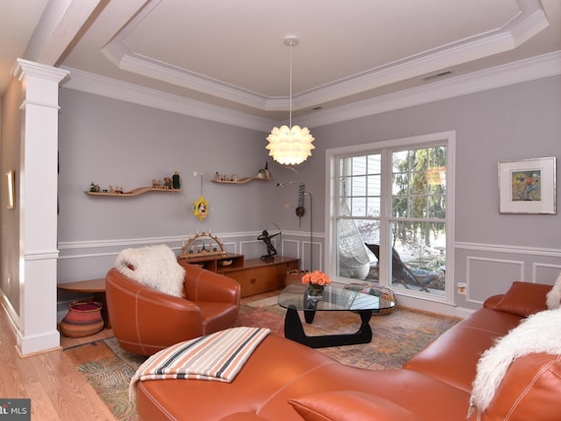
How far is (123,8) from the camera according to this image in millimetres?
2481

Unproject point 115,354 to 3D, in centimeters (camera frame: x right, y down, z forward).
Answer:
(-137, 120, 287)

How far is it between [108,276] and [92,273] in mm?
1257

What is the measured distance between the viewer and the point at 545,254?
334 cm

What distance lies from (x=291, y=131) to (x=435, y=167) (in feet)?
6.82

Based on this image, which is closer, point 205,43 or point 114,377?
point 114,377

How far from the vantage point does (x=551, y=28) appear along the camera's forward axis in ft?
9.27

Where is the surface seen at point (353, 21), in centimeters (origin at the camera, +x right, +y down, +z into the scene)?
(61, -158, 290)

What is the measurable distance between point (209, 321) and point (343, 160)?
324 centimetres

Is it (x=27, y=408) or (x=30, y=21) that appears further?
(x=30, y=21)

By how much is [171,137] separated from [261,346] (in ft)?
10.9

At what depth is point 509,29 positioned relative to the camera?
304 cm

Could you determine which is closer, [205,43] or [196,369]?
[196,369]

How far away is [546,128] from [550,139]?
0.11 metres

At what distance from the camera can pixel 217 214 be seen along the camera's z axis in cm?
496

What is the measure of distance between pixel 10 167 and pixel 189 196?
195cm

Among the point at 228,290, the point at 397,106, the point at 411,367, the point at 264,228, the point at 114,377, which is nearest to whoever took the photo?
the point at 411,367

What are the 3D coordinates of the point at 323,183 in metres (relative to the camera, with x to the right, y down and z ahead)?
(0.64, -0.40, 5.17)

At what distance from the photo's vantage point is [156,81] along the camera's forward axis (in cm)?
394

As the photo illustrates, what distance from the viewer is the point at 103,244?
3.90 meters

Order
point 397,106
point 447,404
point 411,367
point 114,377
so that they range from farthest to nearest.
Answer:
point 397,106, point 114,377, point 411,367, point 447,404

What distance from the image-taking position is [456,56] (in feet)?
11.3

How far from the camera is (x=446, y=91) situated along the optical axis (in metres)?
3.94
